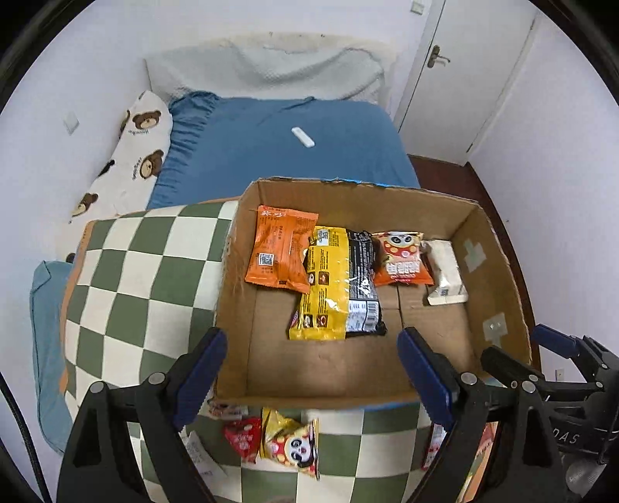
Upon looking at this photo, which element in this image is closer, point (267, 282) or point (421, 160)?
point (267, 282)

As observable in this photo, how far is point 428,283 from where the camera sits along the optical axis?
0.29 m

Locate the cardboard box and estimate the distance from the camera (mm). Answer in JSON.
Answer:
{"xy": [499, 271], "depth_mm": 242}

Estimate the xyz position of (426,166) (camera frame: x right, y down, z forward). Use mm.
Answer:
(959, -779, 1684)

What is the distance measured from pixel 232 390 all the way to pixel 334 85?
1.48 metres

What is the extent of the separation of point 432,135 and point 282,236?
1.88m

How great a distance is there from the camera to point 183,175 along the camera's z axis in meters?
0.84

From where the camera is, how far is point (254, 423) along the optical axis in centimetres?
23.7

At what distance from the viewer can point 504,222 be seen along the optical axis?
1421 mm

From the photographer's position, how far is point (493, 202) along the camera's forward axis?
152.6 cm

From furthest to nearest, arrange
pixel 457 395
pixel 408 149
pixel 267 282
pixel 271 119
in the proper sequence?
pixel 408 149 → pixel 271 119 → pixel 267 282 → pixel 457 395

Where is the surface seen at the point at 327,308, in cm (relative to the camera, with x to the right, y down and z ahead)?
(2.0, 5.5, 26.9)

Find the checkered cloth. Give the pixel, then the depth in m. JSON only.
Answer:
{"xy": [128, 271], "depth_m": 0.298}

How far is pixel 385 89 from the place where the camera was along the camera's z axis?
3.734 feet

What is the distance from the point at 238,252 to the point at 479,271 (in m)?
0.32

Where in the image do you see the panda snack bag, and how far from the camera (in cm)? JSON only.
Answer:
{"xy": [290, 445], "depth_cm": 20.3}

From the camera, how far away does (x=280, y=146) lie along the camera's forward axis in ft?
3.14

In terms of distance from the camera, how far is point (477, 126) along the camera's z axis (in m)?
1.36

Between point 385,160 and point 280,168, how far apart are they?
0.47 m

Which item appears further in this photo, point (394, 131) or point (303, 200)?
point (394, 131)
